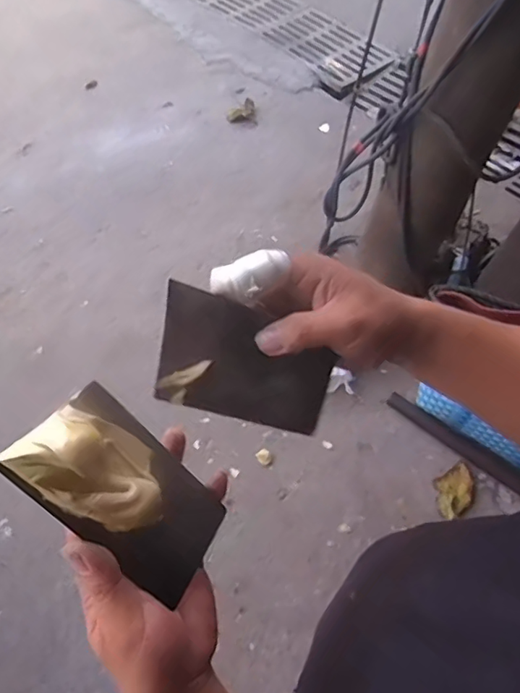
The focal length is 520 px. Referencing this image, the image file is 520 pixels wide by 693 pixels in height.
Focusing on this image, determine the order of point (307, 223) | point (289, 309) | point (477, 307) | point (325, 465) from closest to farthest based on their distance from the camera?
point (289, 309) → point (477, 307) → point (325, 465) → point (307, 223)

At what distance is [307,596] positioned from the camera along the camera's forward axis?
4.094ft

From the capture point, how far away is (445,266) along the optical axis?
5.697ft

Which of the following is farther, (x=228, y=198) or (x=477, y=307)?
(x=228, y=198)

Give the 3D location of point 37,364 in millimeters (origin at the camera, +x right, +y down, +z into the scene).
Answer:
(-731, 61, 1696)

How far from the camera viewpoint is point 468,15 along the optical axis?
1.111 m

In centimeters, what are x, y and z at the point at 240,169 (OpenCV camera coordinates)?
(-8.3, -73.7, 219.8)

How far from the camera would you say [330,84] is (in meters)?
2.521

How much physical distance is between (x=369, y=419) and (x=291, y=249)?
0.731 m

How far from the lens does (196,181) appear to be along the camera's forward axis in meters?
2.154

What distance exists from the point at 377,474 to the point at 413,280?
574 mm

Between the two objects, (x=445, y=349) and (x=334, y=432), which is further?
(x=334, y=432)

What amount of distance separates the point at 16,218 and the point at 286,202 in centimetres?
104.3

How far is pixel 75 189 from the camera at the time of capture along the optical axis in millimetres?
2040

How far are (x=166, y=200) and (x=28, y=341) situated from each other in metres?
0.779

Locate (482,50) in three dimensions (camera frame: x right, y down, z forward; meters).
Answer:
(0.508, -0.677, 1.236)

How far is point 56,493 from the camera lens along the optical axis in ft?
0.881

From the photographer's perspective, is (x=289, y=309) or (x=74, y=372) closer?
(x=289, y=309)

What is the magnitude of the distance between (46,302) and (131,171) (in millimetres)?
672

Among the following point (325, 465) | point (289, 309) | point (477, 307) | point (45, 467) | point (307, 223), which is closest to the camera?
point (45, 467)

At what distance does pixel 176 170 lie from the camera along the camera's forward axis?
216.8 cm

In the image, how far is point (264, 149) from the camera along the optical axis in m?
2.273

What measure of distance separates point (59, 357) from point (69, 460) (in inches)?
61.54
